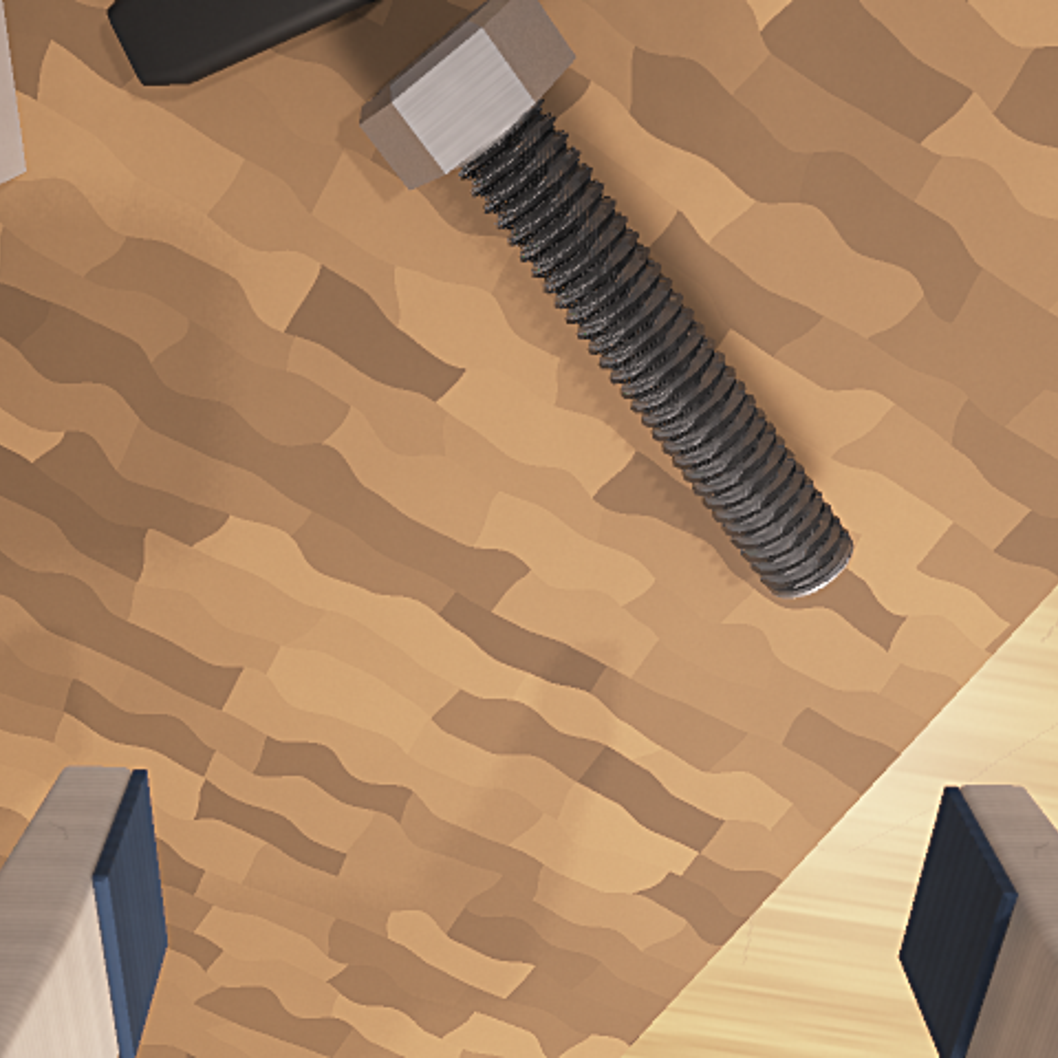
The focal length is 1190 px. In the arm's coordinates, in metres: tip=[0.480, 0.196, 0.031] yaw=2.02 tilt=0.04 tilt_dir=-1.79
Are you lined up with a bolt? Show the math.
Bolt: pixel (602, 278)
Spot straight below the gripper: (526, 491)
Error right in the image ≈ 0.008 m
Error up in the image ≈ 0.042 m
Image right, in the arm's axes = (cos(yaw), sin(yaw)) = (cos(2.02), sin(2.02)) = (-0.434, 0.901)
Image up, in the arm's axes = (-sin(yaw), cos(yaw)) = (-0.901, -0.434)
Move = error right * image right + error up * image up = 0.008 * (-0.434, 0.901) + 0.042 * (-0.901, -0.434) = (-0.041, -0.011) m
Target = tip + move = (0.480, 0.196) + (-0.041, -0.011) = (0.439, 0.185) m
Length of the move = sqrt((-0.041)^2 + (-0.011)^2) = 0.042 m
Lined up (within 0.02 m)? 0.042 >= 0.02, so no
